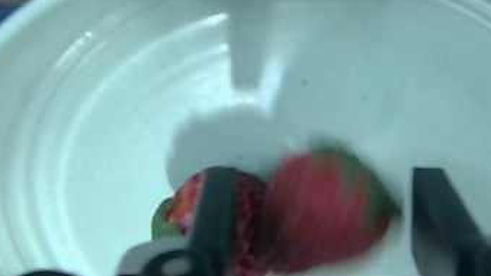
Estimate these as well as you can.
Operator: From the fingertips, how far forward (along the gripper axis) is the plate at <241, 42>? Use a full sentence.
Robot: The plate lies ahead of the gripper tips, along the gripper axis, by 0.7 centimeters.
Operator: What's the image-vertical offset of the plate from the gripper's line in the wrist camera? Use a full sentence.
Robot: The tool-frame vertical offset from the gripper line to the plate comes out to 3.7 centimeters up.
Operator: For the strawberry at <329, 209>, give the up-or-down offset from the gripper's boresight in the wrist image. Use a full sentence.
Robot: The up/down offset of the strawberry at <329, 209> from the tool axis, in the gripper's frame, is 0.2 centimeters down.
Operator: am i left of the plate
(Y/N)
Robot: N
